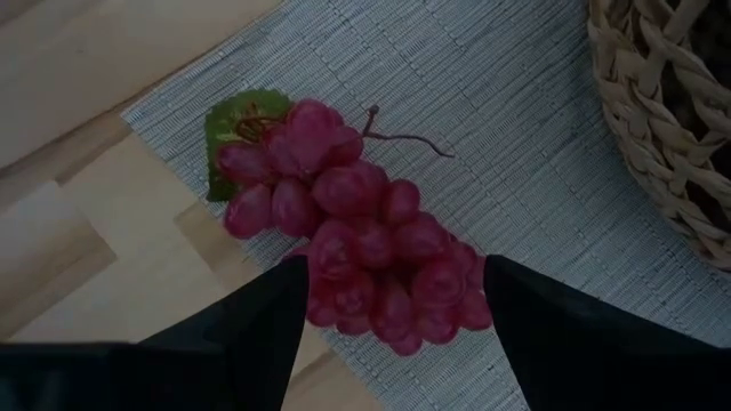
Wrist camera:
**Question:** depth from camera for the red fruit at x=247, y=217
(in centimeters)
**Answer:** Close to 14 centimeters.

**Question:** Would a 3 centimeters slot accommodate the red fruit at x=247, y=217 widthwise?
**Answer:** yes

